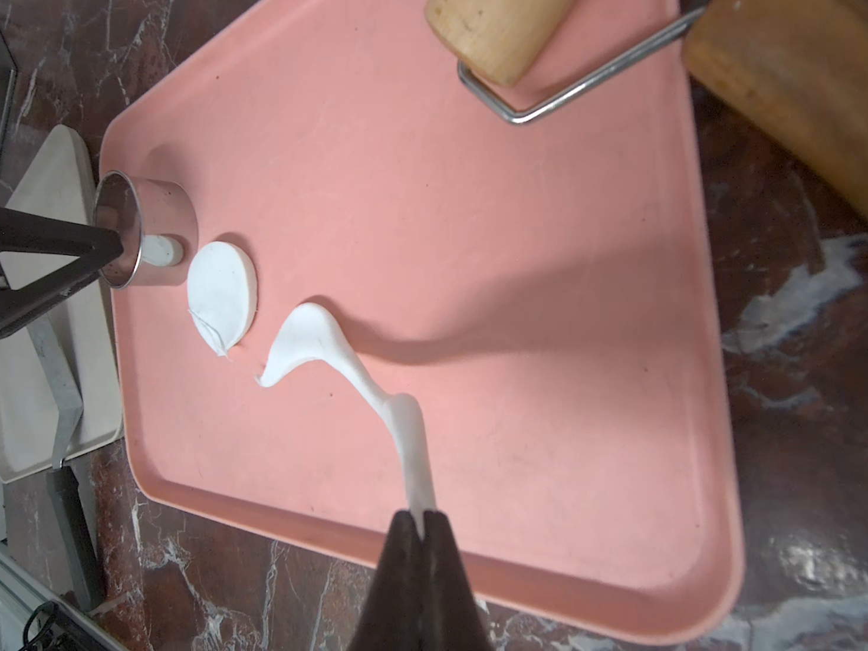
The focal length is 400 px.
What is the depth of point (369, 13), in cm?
18.8
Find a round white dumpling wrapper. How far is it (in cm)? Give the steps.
Location: (223, 276)
Endpoints: (221, 242), (221, 355)
Span in the image = 355 - 242 = 113 px
Physical span ≈ 6.7 cm
Depth = focal length × physical span / span in the image = 400 × 6.7 / 113 = 23.7 cm
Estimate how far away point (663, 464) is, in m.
0.13
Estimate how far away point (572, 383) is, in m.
0.15
